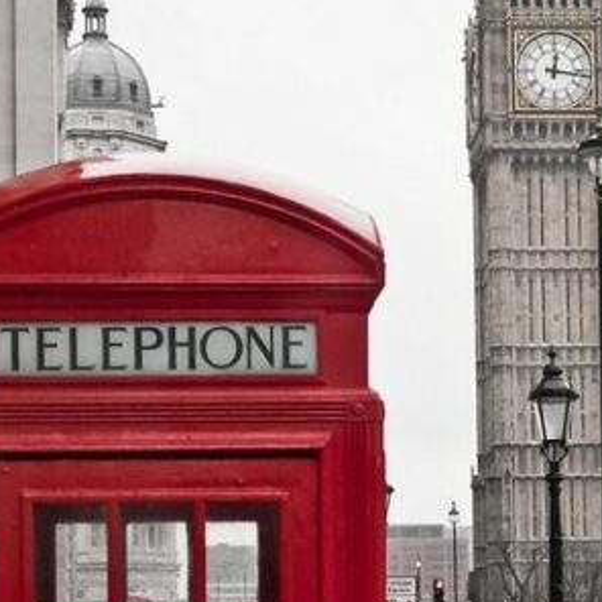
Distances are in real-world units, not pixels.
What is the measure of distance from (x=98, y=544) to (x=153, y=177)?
2.99ft

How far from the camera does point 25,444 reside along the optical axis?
700 cm

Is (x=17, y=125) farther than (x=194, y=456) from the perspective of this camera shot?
Yes

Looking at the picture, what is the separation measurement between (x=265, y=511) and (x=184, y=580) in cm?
25

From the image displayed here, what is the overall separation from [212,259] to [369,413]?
53cm

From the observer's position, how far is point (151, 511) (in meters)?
7.00

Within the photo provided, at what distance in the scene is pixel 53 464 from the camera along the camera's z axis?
7.00 meters

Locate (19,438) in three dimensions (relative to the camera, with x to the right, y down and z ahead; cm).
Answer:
(-67, 32, 701)

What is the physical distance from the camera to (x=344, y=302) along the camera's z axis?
284 inches

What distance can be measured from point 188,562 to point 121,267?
2.40 feet

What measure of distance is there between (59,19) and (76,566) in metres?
50.1

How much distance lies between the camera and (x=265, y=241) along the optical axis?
7.22 m

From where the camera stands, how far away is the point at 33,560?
6965 millimetres

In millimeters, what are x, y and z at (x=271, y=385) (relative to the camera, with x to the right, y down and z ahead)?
(-71, 202, 7101)

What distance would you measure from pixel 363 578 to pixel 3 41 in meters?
41.4

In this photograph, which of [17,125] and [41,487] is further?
[17,125]

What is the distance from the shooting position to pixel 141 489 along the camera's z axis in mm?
6973

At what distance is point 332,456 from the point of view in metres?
7.06

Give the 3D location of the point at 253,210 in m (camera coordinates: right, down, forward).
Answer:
(-0.12, -0.22, 7.24)

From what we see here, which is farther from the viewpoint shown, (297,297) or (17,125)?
(17,125)

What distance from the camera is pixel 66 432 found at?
702 cm
